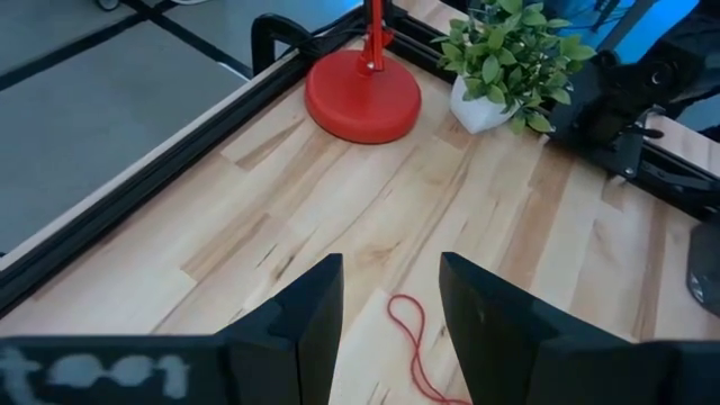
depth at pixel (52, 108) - 139.7 centimetres
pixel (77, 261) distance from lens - 31.1 centimetres
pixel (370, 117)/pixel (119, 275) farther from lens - Pixel (370, 117)
